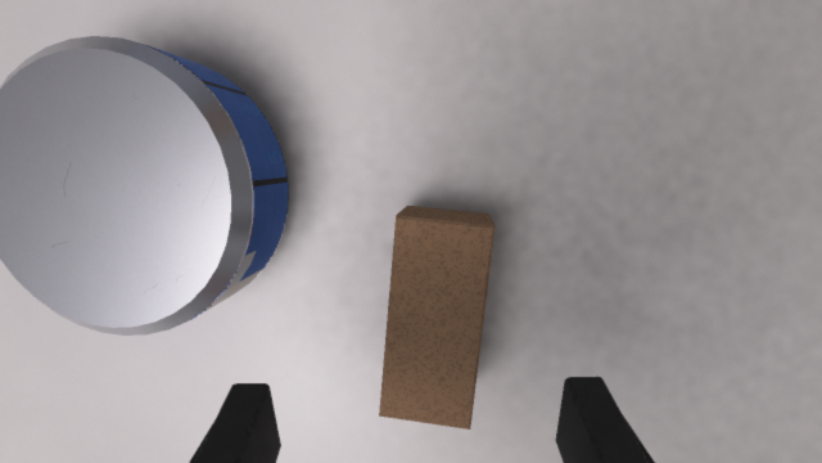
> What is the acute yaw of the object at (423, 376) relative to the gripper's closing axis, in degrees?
84
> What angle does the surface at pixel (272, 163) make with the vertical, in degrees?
0
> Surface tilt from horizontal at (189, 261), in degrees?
0
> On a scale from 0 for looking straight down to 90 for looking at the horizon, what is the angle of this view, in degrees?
11
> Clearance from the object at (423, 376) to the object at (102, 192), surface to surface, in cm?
3.9
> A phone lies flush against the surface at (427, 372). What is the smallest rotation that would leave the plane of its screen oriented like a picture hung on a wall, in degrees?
90
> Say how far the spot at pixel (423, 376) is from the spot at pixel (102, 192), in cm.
10.3
